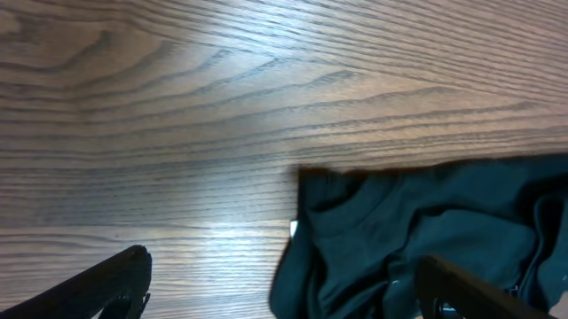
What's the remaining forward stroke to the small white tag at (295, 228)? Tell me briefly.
About 11.7 centimetres.
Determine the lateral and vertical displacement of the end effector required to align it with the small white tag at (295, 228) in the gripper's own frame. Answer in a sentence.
It's 0.8 centimetres right and 8.1 centimetres down in the gripper's frame.
